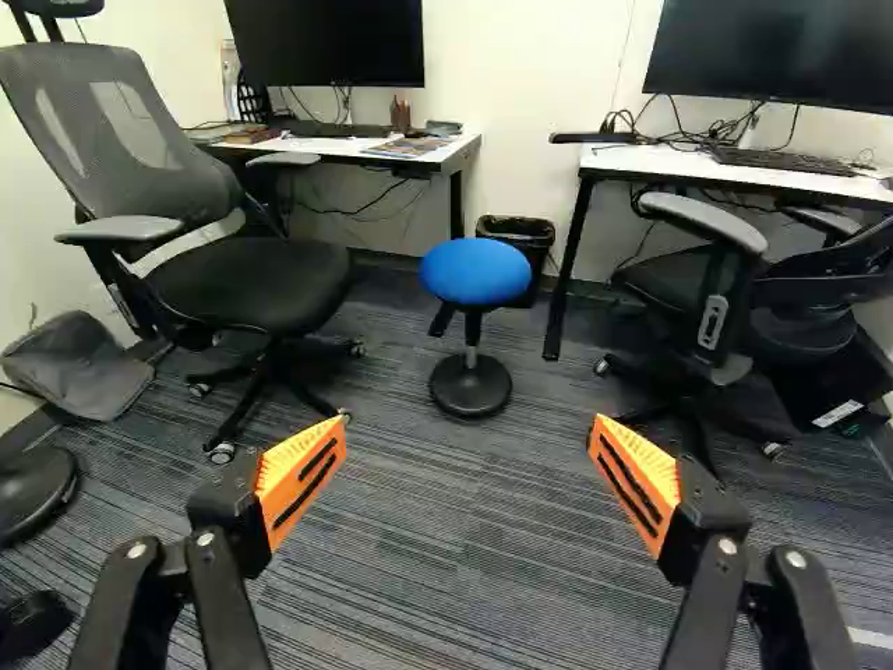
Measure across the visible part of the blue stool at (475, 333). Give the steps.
Physical size ≈ 60.3 cm
Opposite edges: (475, 239), (475, 418)
Apparent size = 418 − 239 = 179 px
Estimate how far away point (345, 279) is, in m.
1.006
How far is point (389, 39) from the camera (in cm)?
119.7
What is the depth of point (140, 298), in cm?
76.4
